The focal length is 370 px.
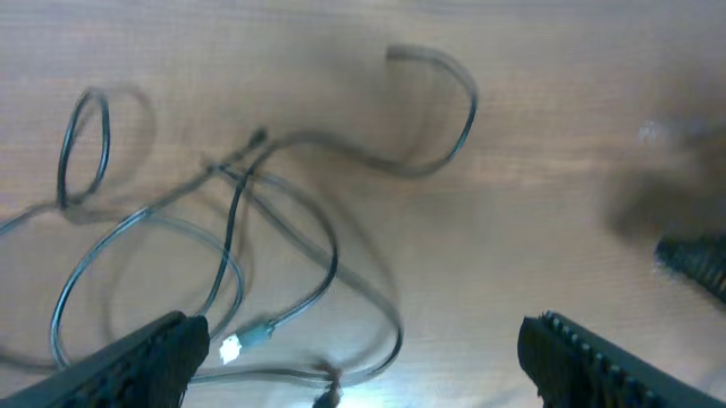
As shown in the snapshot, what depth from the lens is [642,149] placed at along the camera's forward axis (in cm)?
37.1

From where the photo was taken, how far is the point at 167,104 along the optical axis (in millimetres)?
348

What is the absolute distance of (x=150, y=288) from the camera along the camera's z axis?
1.002ft

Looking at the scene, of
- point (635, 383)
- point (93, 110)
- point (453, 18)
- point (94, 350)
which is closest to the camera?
point (635, 383)

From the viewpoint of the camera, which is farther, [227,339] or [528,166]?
[528,166]

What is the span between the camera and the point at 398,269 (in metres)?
0.324

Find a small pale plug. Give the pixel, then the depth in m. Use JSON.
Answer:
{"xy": [230, 348], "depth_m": 0.296}

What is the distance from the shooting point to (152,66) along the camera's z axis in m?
0.357

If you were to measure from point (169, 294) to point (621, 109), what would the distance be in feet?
1.543

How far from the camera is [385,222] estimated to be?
0.334 m

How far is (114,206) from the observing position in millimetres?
320

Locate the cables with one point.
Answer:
(231, 171)

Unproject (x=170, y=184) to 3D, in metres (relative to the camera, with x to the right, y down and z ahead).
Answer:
(-0.175, -0.018, 0.329)

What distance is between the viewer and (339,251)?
32.4cm

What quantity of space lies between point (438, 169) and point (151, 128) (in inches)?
10.68

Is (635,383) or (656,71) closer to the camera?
(635,383)

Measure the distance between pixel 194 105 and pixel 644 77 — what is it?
46.8 cm

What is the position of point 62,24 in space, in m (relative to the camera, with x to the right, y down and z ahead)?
(-0.300, -0.179, 0.362)

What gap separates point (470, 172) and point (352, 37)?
0.184 m
